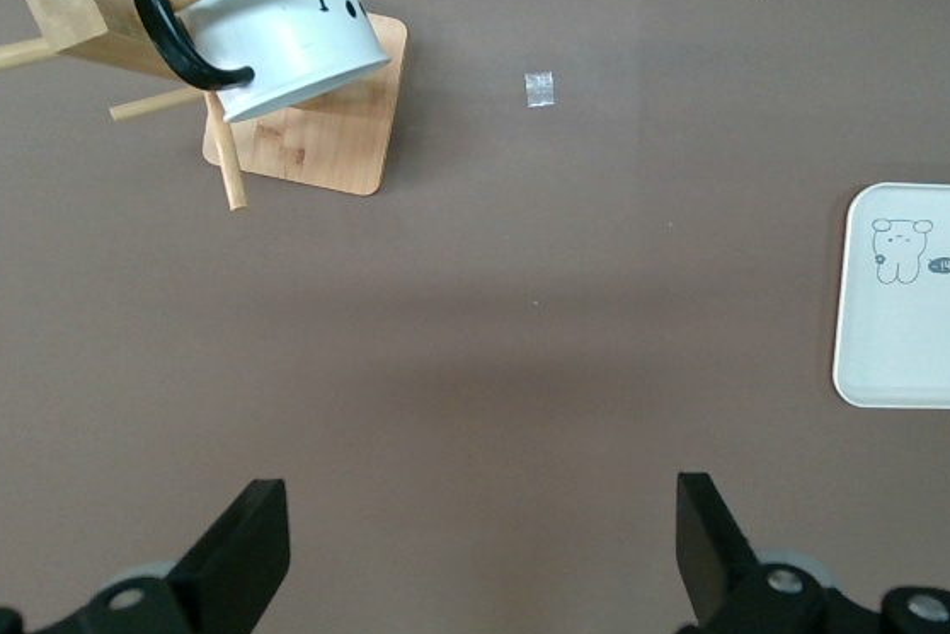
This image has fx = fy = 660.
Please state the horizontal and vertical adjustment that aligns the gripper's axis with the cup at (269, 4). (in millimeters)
Go 113 millimeters left and 161 millimeters up.
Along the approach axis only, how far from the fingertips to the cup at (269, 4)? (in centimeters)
That'd be 16.3 centimeters.
